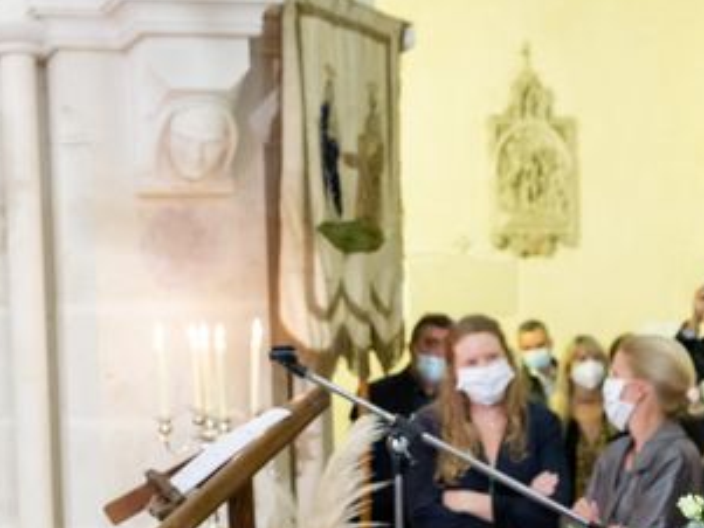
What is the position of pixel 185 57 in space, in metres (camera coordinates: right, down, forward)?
(-0.51, -0.63, 4.19)

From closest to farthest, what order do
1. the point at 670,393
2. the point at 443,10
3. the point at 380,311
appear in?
the point at 670,393, the point at 380,311, the point at 443,10

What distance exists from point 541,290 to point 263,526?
7073 millimetres

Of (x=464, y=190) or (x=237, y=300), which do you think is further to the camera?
(x=464, y=190)

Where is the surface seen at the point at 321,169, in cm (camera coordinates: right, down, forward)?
(-10, -30, 441)

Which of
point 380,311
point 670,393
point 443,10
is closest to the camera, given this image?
point 670,393

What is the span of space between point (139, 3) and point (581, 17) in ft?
25.6

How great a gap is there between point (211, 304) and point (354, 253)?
50cm

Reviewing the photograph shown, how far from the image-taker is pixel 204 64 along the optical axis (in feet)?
13.8

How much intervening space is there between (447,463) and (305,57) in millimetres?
1356

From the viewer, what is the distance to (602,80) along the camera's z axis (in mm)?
11465

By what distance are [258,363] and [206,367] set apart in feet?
0.79

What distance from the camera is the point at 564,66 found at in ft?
37.3

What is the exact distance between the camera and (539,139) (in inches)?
442

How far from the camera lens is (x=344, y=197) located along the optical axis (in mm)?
4579

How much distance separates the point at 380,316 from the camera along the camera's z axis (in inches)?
189

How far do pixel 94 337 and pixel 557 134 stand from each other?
745cm

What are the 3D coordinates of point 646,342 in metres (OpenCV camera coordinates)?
(0.88, 0.24, 4.13)

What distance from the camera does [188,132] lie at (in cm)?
425

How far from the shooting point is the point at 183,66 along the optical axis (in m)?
4.19

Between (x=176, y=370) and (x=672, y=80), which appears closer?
(x=176, y=370)

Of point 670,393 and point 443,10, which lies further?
point 443,10

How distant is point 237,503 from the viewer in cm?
297
